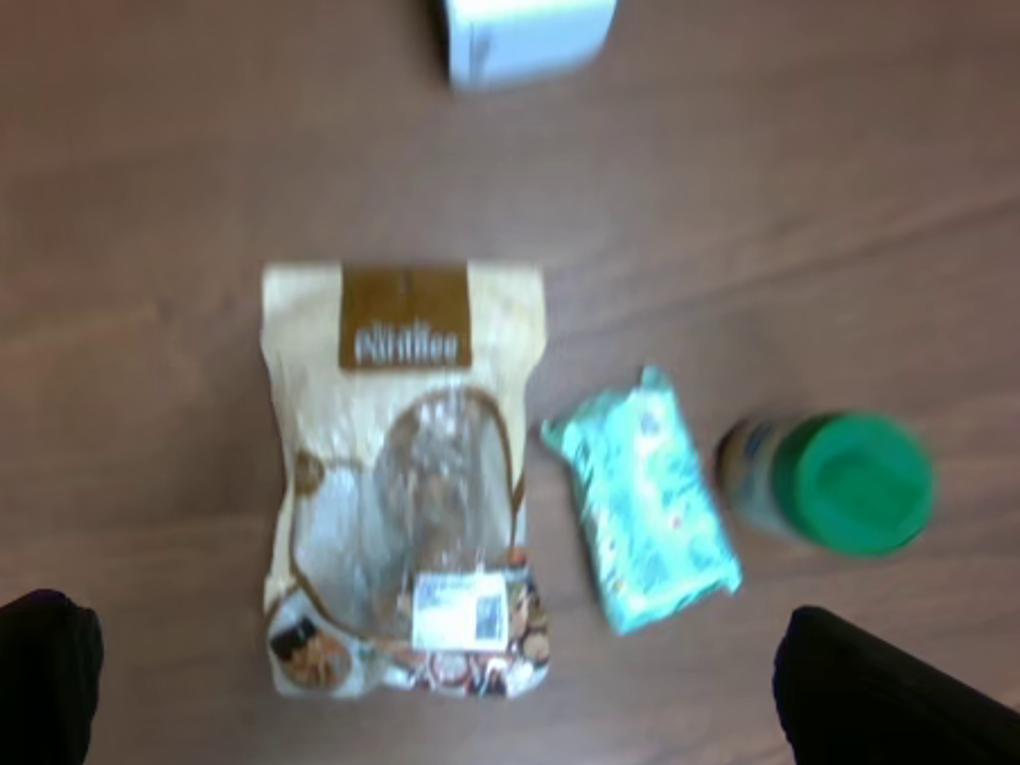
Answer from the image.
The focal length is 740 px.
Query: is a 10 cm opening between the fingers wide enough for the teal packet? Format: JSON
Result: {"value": true}
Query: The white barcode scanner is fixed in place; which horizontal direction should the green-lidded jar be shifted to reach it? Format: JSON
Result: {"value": "left"}
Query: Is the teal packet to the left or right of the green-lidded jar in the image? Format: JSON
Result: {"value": "left"}
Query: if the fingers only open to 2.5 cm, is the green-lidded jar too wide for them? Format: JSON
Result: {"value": true}
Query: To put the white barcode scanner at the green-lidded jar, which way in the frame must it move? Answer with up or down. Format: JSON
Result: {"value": "down"}
